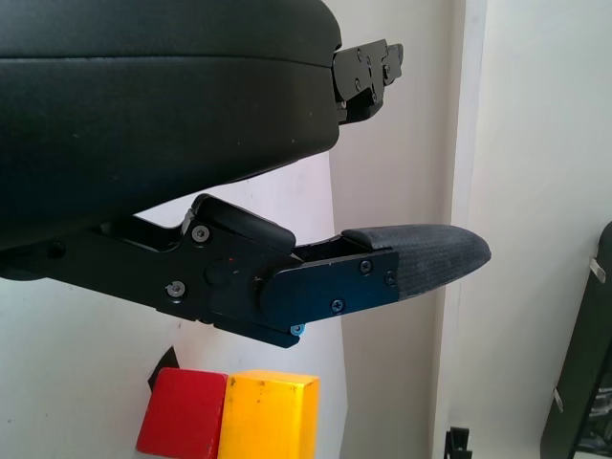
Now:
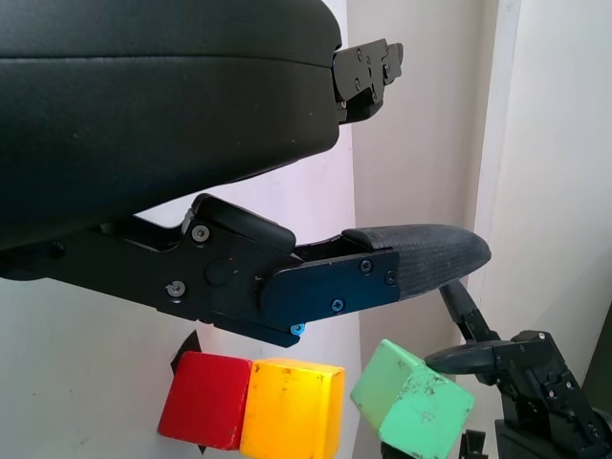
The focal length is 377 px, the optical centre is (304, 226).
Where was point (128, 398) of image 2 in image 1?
[105, 418]
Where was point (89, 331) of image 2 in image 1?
[63, 356]
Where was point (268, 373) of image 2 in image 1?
[243, 386]
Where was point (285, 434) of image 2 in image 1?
[260, 446]
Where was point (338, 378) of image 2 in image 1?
[311, 388]
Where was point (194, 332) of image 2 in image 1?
[171, 348]
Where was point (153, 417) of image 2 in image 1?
[131, 435]
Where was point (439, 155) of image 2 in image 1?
[414, 160]
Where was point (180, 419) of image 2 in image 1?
[157, 435]
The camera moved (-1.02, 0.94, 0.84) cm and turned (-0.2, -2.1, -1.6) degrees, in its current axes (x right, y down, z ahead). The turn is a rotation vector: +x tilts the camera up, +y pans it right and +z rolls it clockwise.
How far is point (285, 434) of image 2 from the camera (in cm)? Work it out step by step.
Same point in image 1: (260, 446)
Lens distortion: small
Without the rotation = (260, 446) rotated by (0.2, 2.1, 1.6) degrees = (268, 442)
Parallax in x = 268 − 285 = -17 px
Pixels from centre = 268 − 304 = -36 px
Depth = (focal length × move right − pixels from centre × move ahead) ÷ parallax = (377 × (-1.02) − (-36) × 0.84) ÷ (-17) = (-384.54 − (-30.24)) ÷ (-17) = -354.3 ÷ (-17) = 20.8 cm
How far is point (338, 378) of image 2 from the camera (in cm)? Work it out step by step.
Same point in image 1: (311, 388)
Lens distortion: small
Without the rotation = (311, 388) rotated by (0.2, 2.1, 1.6) degrees = (320, 387)
Parallax in x = 320 − 338 = -18 px
Pixels from centre = 320 − 304 = 16 px
Depth = (focal length × move right − pixels from centre × move ahead) ÷ parallax = (377 × (-1.02) − 16 × 0.84) ÷ (-18) = (-384.54 − 13.44) ÷ (-18) = -397.98 ÷ (-18) = 22.1 cm
